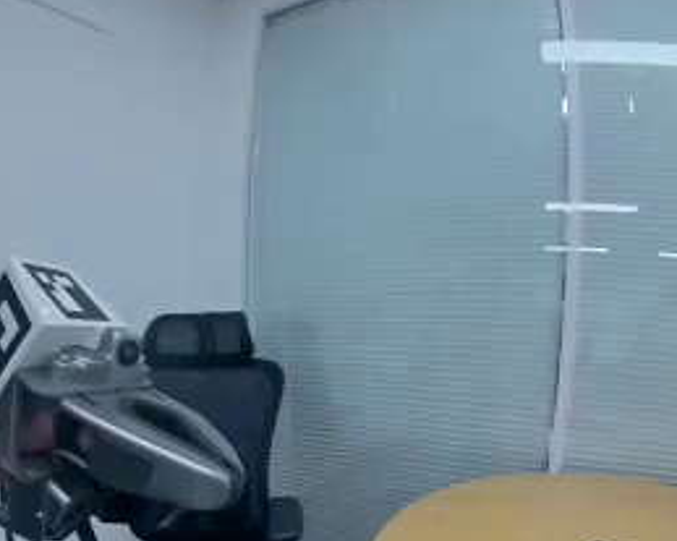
The spot at <215, 205> is how far from the camera? In meters, please. Just the number. -> 1.44
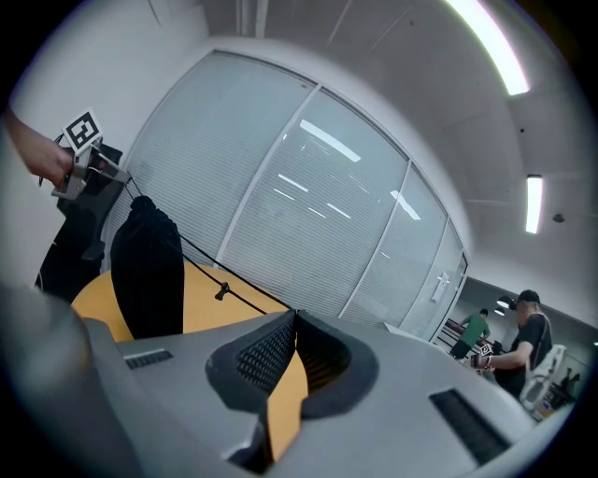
The spot at <363, 225> is how far from the camera? In meters, please. Just the number. -> 1.06
